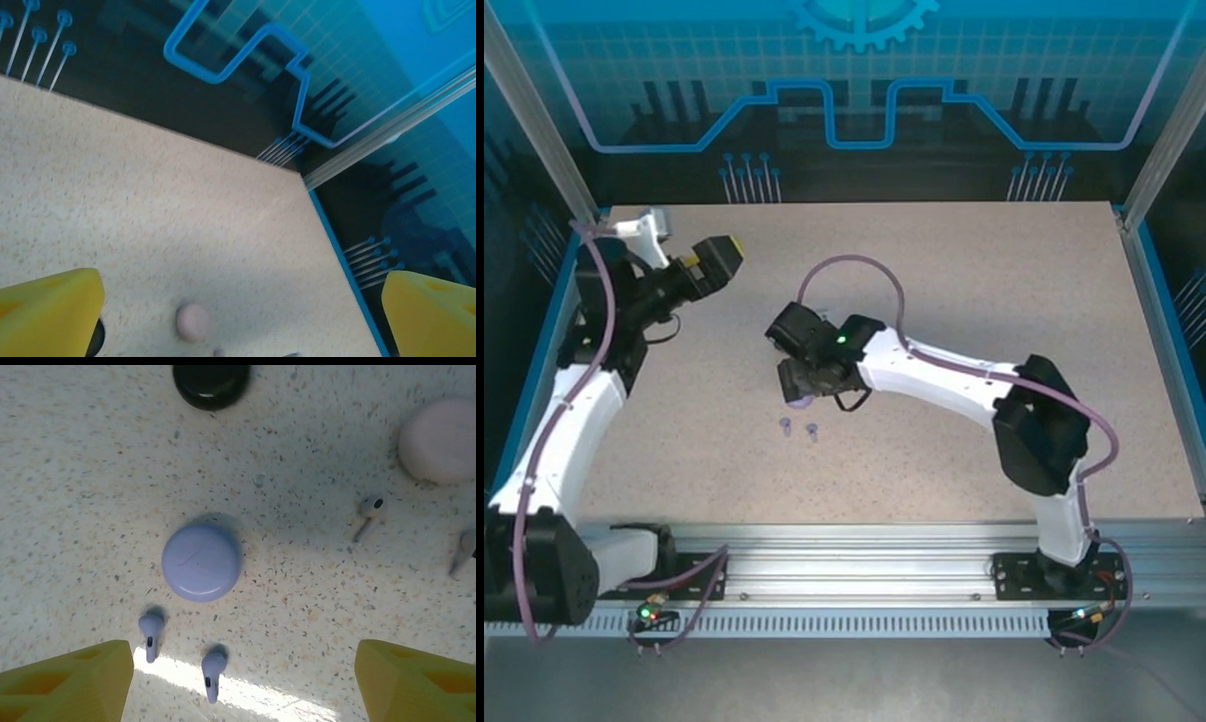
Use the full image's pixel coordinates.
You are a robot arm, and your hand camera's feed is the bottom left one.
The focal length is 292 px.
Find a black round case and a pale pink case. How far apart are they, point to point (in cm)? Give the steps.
Black round case: at (211, 381), depth: about 17.5 cm
Pale pink case: at (439, 439), depth: about 16.1 cm
Offset across the image: about 13.5 cm
Depth offset = 17.5 - 16.1 = 1.4 cm
Total distance = sqrt(offset across the image^2 + depth offset^2) = sqrt(13.5^2 + 1.4^2) = 13.6 cm
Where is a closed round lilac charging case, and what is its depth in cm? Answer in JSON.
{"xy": [201, 562], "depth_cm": 17.3}
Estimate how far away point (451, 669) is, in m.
0.070
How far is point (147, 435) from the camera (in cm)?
19.7
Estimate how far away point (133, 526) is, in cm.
19.8
